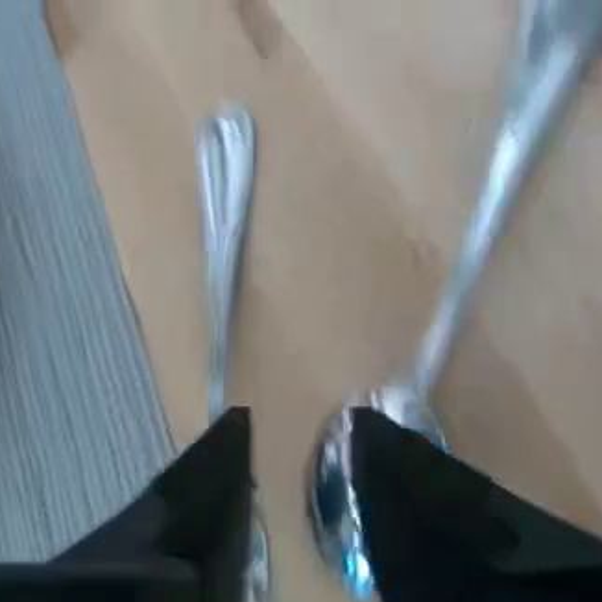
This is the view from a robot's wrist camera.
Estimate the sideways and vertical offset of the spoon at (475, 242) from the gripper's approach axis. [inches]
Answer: right by 2.0 inches, up by 0.9 inches
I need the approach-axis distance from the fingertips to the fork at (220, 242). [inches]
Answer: 4.0 inches
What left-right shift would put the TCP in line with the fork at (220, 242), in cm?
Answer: left by 2.0 centimeters
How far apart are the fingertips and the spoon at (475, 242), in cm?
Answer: 8.4 centimeters
